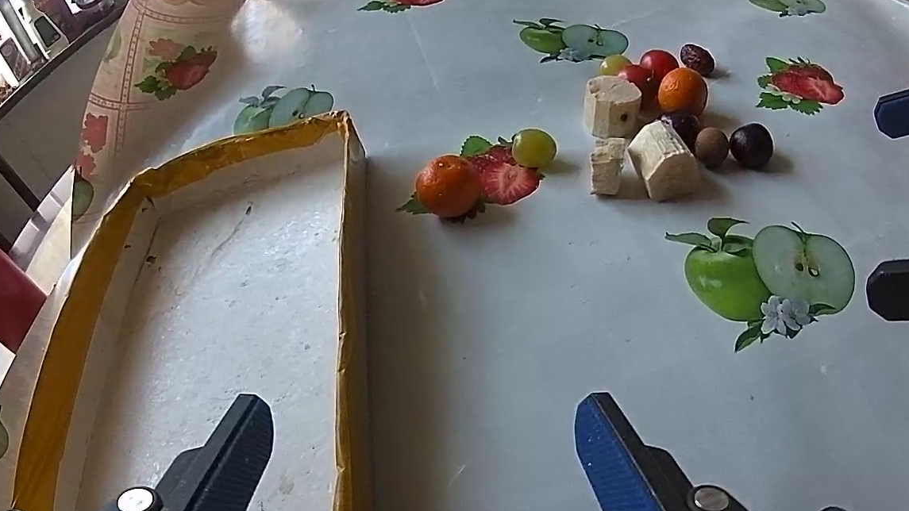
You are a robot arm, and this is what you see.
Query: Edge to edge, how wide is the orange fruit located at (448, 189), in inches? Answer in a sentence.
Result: In reality, the orange fruit located at (448, 189) is 1.3 in wide.
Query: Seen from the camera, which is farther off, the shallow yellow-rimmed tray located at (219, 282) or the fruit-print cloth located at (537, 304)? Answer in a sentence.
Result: Of the shallow yellow-rimmed tray located at (219, 282) and the fruit-print cloth located at (537, 304), the one sitting further away is the shallow yellow-rimmed tray.
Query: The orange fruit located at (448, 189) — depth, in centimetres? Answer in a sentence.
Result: From the lens, the orange fruit located at (448, 189) is about 25.6 cm away.
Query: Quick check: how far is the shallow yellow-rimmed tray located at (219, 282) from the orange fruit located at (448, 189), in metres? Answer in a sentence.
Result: Between the shallow yellow-rimmed tray located at (219, 282) and the orange fruit located at (448, 189), the distance is 0.155 m.
